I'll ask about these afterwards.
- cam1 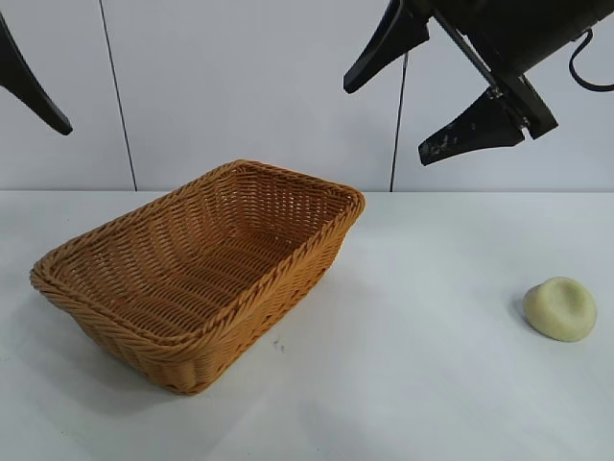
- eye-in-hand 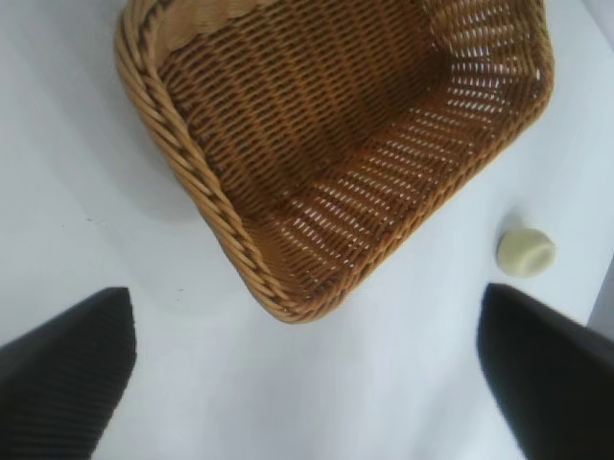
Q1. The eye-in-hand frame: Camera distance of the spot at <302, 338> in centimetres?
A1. 41.2 cm

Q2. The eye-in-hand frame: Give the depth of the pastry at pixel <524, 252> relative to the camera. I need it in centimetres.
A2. 53.0 cm

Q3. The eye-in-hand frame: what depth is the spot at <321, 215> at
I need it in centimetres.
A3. 35.1 cm

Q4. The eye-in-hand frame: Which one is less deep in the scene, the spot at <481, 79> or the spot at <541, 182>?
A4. The spot at <481, 79>

